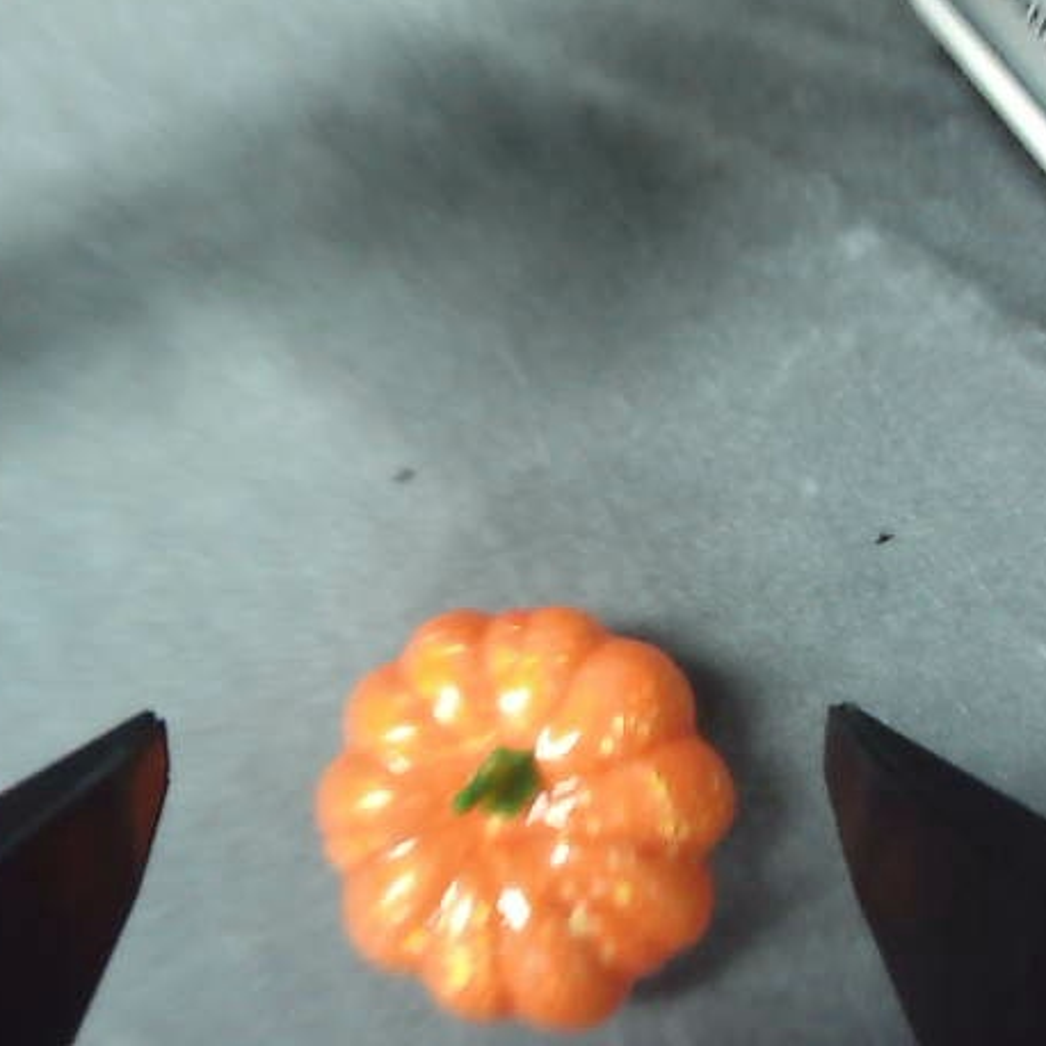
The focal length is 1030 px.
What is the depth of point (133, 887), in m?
0.11
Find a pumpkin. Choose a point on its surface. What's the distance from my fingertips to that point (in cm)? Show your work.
Where the fingertips would meet: pixel (503, 741), depth ≈ 12.3 cm
Pumpkin: pixel (528, 843), depth ≈ 19.4 cm
Forward = object depth − fingertip depth = 19.4 − 12.3 = 7.1 cm
Right of the fingertips ≈ 0.5 cm
Down from the fingertips ≈ 3.6 cm
Distance = √(forward² + right² + down²) = √(7.1² + 0.5² + 3.6²) = 8.0 cm
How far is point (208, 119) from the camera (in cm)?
32.3
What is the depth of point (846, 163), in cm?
28.4
